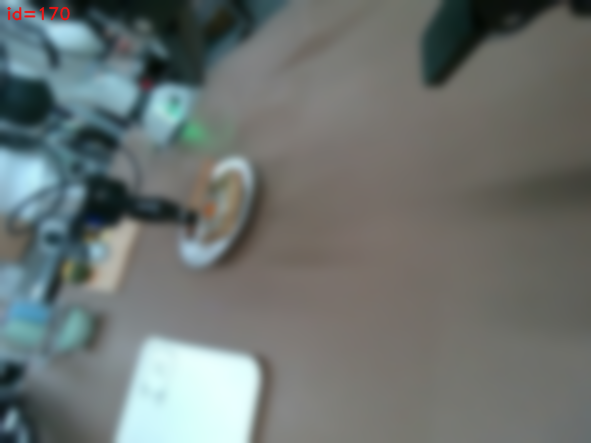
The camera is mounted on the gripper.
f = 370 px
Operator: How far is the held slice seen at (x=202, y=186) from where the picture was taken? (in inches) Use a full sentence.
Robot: The range from the camera to the held slice seen at (x=202, y=186) is 29.9 in.
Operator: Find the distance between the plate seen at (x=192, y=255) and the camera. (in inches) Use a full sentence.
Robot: The estimated depth of the plate seen at (x=192, y=255) from the camera is 27.7 in.
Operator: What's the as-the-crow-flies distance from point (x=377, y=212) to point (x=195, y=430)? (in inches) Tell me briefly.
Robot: The estimated distance from point (x=195, y=430) to point (x=377, y=212) is 16.5 in.
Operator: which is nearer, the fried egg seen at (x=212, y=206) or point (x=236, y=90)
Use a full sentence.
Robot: Between the fried egg seen at (x=212, y=206) and point (x=236, y=90), the lens is nearest to the fried egg seen at (x=212, y=206).
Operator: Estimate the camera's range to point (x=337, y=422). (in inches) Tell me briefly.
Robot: Measured from the camera, point (x=337, y=422) is 15.4 in away.
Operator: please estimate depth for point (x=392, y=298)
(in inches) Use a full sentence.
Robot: From where the picture was taken, point (x=392, y=298) is about 15.8 in away.
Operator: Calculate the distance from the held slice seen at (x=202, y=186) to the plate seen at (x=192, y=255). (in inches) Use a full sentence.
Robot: The straight-line distance between the held slice seen at (x=202, y=186) and the plate seen at (x=192, y=255) is 5.8 in.
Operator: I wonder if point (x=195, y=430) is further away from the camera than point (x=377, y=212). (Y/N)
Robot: Y.
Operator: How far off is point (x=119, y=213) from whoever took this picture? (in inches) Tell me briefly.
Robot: The camera is separated from point (x=119, y=213) by 23.9 in.
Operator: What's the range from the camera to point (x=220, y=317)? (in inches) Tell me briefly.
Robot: Point (x=220, y=317) sits 24.3 in from the camera.
